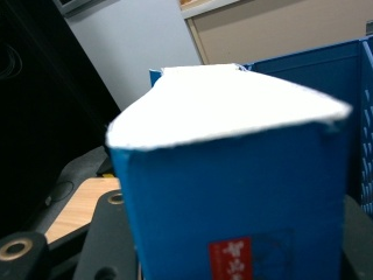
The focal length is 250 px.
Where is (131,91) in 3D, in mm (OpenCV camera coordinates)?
(-376, -330, 1728)

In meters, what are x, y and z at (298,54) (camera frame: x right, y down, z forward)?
(0.091, -0.070, 0.205)

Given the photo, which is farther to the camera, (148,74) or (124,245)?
(148,74)

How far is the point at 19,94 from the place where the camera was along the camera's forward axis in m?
1.397

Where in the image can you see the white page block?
(228,105)

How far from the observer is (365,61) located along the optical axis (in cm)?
17.5

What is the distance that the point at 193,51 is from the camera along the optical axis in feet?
4.759

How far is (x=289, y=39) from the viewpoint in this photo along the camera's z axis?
1256 mm

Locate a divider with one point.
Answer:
(368, 117)

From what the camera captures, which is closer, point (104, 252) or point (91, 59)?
point (104, 252)

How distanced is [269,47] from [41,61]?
1231 millimetres

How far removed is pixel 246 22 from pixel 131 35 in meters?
0.662

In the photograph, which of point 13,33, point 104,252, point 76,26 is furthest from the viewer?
point 76,26

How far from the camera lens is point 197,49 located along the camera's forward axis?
1.441 meters

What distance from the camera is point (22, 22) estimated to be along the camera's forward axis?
1.238 meters

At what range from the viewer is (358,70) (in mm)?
196

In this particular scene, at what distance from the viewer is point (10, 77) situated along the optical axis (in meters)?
1.341

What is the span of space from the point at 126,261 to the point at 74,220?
59.5 centimetres

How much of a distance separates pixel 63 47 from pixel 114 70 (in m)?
0.347
